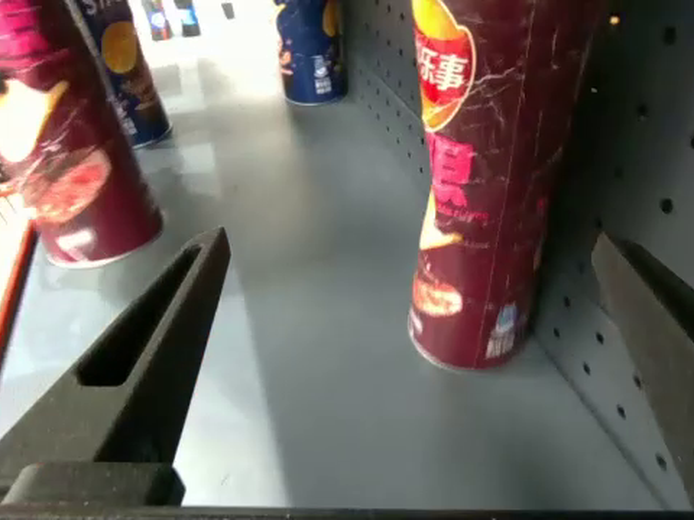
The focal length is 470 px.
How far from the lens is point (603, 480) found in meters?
0.219

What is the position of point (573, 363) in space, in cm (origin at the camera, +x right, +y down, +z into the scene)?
(12.5, 5.7, 25.4)

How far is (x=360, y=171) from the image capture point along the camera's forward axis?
1.410ft

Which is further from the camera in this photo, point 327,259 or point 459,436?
point 327,259

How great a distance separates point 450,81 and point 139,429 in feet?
0.489

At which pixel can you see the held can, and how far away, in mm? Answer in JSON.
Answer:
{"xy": [65, 159], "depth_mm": 250}

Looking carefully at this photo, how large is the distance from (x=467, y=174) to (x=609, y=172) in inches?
2.55

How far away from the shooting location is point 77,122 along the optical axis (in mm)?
246

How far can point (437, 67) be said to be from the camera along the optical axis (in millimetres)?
171

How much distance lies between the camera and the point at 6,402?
27.5cm

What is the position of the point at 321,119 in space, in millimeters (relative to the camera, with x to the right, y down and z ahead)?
(-27, -150, 506)

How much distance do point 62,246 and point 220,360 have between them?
10.9 centimetres

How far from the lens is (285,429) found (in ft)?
0.829

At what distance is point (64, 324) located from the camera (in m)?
0.317

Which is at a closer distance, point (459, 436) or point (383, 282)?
point (459, 436)

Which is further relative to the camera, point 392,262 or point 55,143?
point 392,262

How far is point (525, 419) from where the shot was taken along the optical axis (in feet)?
0.804

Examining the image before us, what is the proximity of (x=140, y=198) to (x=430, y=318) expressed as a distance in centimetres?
18.4
